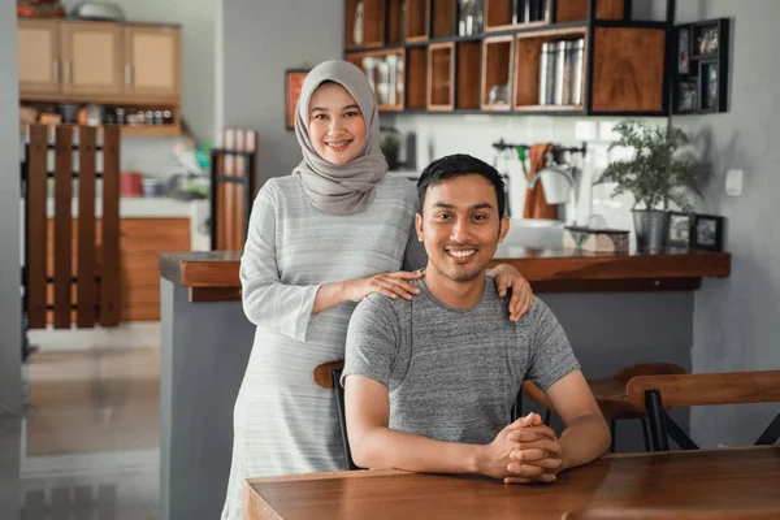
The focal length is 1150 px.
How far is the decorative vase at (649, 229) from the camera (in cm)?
427.7
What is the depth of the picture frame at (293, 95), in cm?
729.3
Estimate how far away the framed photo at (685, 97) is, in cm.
441.6
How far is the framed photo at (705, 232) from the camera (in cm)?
427.0
